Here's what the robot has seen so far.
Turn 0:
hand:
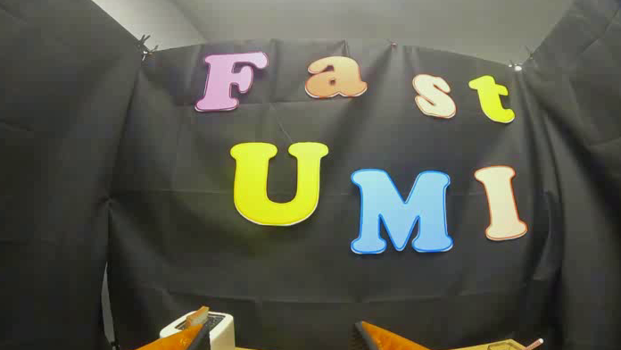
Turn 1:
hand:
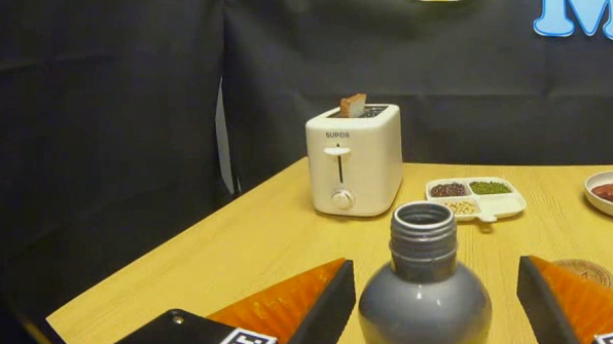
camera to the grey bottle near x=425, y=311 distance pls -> about 11.2 centimeters
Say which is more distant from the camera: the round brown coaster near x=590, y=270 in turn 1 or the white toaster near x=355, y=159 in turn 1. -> the white toaster
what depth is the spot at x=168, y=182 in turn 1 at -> about 80.0 centimeters
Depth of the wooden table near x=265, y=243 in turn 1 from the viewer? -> about 43.2 centimeters
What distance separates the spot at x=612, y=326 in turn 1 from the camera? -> about 6.2 centimeters
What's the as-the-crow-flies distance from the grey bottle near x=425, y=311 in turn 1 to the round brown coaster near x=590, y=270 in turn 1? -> about 27.7 centimeters
